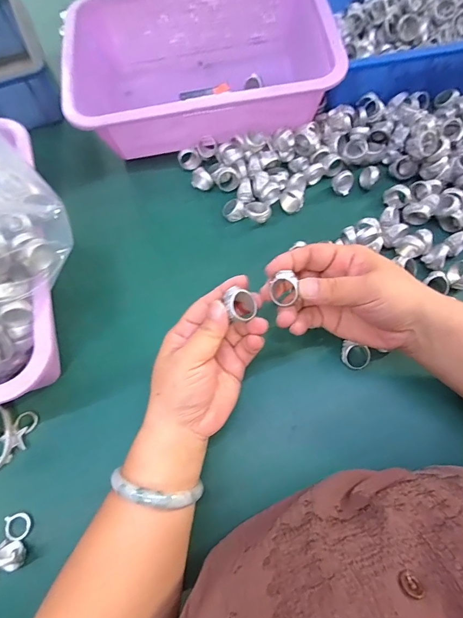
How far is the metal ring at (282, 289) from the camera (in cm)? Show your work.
Edges: (283, 270), (283, 307)
Real size ≈ 2.9 cm
Size in pixels = 307 − 270 = 37 px
Focal length ≈ 350 px
Distance = focal length × real size ÷ size in pixels = 350 × 2.9 ÷ 37 = 27.4 cm
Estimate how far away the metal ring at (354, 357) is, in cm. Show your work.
Edges: (340, 355), (371, 355)
Real size ≈ 3.0 cm
Size in pixels = 371 − 340 = 31 px
Distance = focal length × real size ÷ size in pixels = 350 × 3.0 ÷ 31 = 33.9 cm
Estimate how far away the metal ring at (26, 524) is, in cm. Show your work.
Edges: (18, 512), (18, 541)
Real size ≈ 2.4 cm
Size in pixels = 541 − 512 = 29 px
Distance = focal length × real size ÷ size in pixels = 350 × 2.4 ÷ 29 = 29.0 cm
